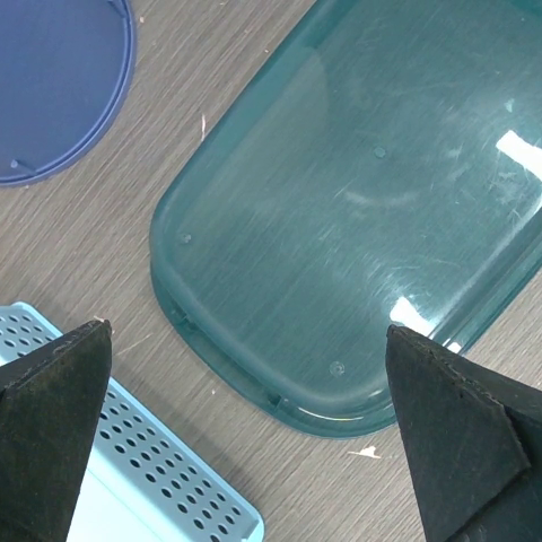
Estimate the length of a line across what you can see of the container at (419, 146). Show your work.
Real span: about 23.7 cm
Edges: (268, 60), (528, 279)
Apparent span = sqrt((528 - 268)^2 + (279 - 60)^2) = 340 px
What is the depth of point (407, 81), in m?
0.286
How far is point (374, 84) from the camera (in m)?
0.290
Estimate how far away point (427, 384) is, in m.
0.113
